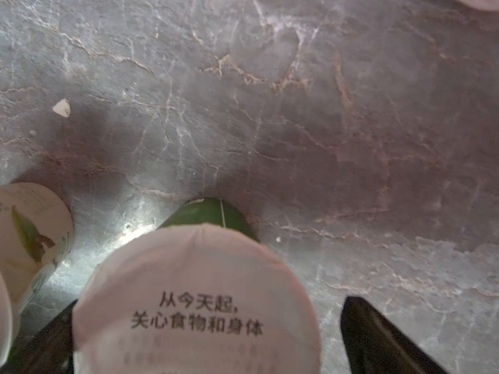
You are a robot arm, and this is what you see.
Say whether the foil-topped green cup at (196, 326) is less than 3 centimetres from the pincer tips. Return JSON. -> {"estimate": true}
